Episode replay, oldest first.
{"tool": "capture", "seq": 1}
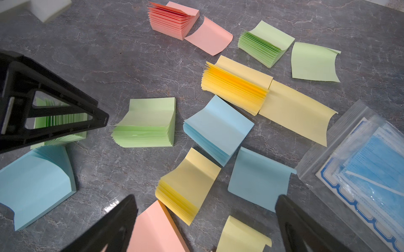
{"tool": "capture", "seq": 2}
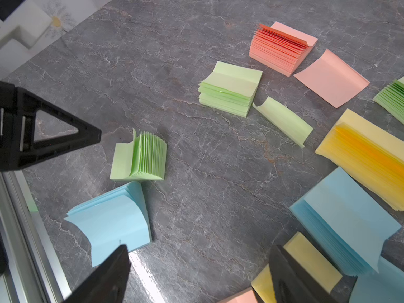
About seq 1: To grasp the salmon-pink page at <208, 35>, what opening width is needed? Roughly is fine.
8 centimeters.

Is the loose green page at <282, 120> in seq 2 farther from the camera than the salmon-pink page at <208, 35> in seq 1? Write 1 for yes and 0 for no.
0

